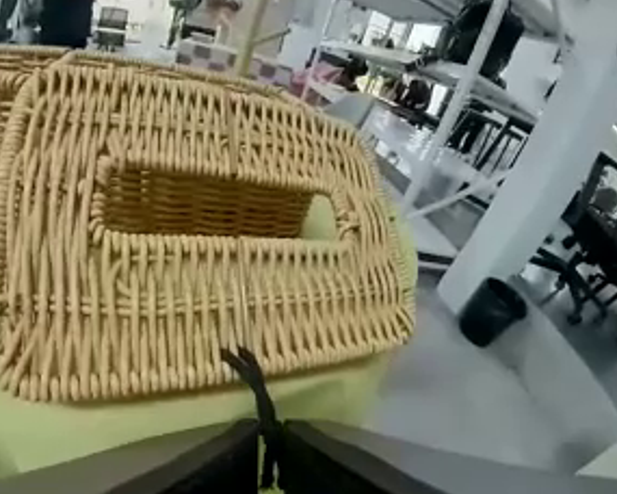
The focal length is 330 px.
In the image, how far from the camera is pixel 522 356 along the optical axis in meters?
1.395

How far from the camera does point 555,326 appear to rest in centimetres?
129.8

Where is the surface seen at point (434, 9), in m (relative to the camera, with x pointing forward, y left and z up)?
(1.810, -0.836, 1.518)

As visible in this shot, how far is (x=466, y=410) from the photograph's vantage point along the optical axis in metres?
1.147

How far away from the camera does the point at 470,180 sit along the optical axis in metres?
1.534

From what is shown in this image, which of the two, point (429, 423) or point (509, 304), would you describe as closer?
point (429, 423)

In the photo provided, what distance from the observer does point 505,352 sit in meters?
1.480

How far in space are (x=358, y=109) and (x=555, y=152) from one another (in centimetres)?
90.1

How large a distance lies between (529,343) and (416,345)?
572 mm

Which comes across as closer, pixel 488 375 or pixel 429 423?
pixel 429 423

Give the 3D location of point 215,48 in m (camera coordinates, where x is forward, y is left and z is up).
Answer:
(1.476, 0.451, 1.016)

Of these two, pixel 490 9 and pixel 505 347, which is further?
pixel 505 347

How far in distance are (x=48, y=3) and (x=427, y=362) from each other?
269.2 centimetres

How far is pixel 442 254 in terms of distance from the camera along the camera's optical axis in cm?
177.5

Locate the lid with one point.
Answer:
(191,258)

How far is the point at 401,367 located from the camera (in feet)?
4.071

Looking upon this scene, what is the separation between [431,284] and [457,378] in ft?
2.078

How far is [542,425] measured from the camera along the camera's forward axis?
1188 mm
